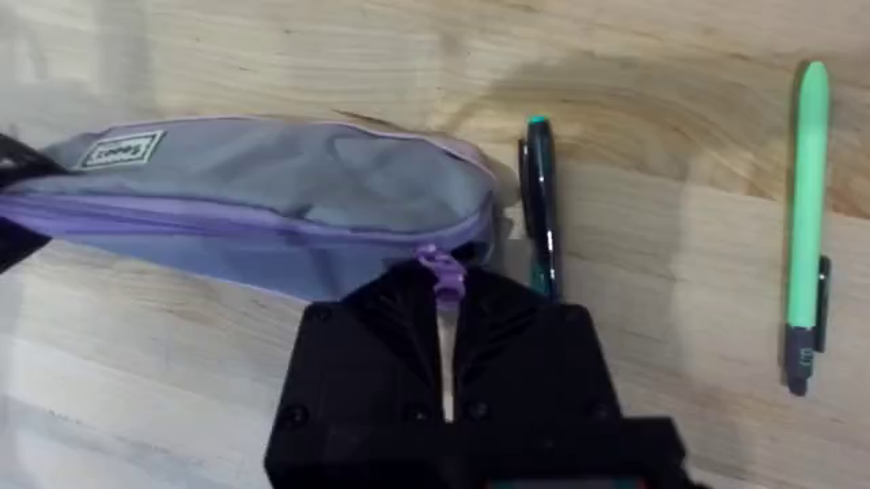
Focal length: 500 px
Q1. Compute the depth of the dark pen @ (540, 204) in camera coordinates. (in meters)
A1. The camera is 0.235 m from the dark pen @ (540, 204).

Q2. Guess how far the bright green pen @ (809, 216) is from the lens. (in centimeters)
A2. It's 21.3 cm away.

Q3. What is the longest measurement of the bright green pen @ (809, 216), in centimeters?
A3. I make the bright green pen @ (809, 216) about 14.8 cm.

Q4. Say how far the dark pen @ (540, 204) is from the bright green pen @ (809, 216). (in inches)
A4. ~4.5 in

